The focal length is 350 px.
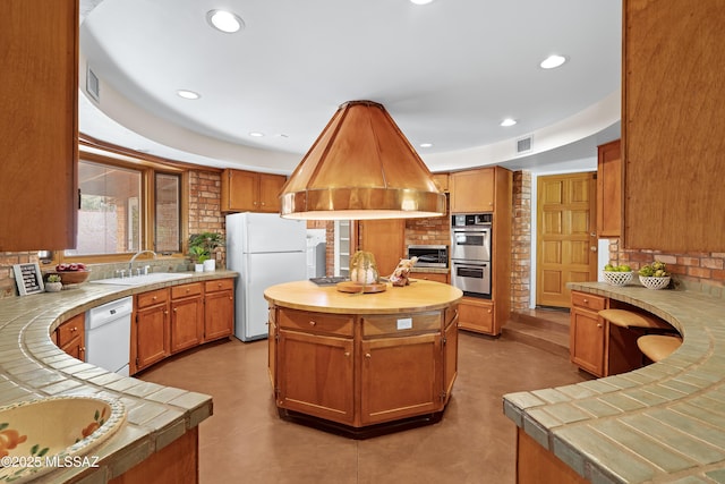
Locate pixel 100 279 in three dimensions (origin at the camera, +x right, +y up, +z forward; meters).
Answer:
(-2.72, -0.39, 3.62)

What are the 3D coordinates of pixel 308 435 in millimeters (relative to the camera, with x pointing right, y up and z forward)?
(-357, -1284, 2311)

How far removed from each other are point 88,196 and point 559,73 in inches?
177

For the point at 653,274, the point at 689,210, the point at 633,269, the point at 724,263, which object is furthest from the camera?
the point at 633,269

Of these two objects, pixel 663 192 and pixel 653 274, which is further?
pixel 653 274

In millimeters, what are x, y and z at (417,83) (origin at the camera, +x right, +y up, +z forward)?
(413, 1192, 2619)

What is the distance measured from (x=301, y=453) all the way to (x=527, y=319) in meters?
3.65

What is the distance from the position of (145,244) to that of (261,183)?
166 cm

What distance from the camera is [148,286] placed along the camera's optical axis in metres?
3.33

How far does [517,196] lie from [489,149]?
36.7 inches

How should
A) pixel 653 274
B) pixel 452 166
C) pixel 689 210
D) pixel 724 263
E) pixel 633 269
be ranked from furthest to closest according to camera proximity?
pixel 452 166
pixel 633 269
pixel 653 274
pixel 724 263
pixel 689 210

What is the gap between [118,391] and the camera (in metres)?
0.97

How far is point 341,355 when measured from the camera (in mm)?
2227

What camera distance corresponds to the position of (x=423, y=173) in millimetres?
2449

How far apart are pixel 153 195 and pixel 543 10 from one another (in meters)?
4.43

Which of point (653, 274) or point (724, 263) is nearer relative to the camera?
point (724, 263)

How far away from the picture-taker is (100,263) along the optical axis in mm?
3652

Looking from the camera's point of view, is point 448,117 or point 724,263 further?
point 448,117

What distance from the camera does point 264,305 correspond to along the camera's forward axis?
175 inches

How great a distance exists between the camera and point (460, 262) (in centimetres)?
478

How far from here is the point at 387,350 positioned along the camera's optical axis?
88.4 inches

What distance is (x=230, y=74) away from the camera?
248cm

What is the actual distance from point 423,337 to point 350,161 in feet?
4.11
